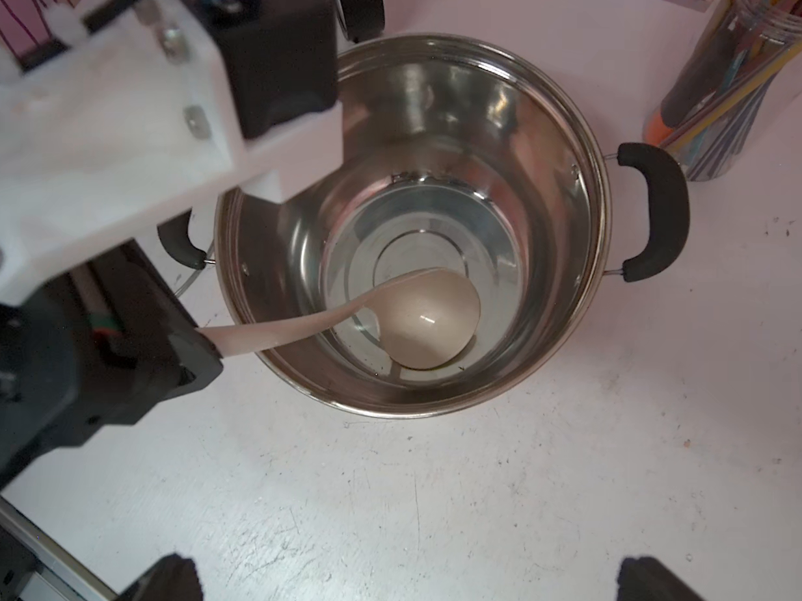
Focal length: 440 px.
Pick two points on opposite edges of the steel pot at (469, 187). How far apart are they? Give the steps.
Real span ~ 25.7 cm
Edges: (296, 388), (550, 80)
Span in the image = sqrt((550 - 296)**2 + (388 - 80)**2) = 399 px
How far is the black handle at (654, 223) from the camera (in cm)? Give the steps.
Real span ~ 7.6 cm
Edges: (651, 145), (657, 273)
Span in the image = sqrt((657 - 651)**2 + (273 - 145)**2) = 128 px
Distance = focal length * real span / span in the image = 440 * 7.6 / 128 = 26.1 cm
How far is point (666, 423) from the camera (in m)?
0.354
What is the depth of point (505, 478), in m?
0.356
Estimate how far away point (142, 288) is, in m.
0.121
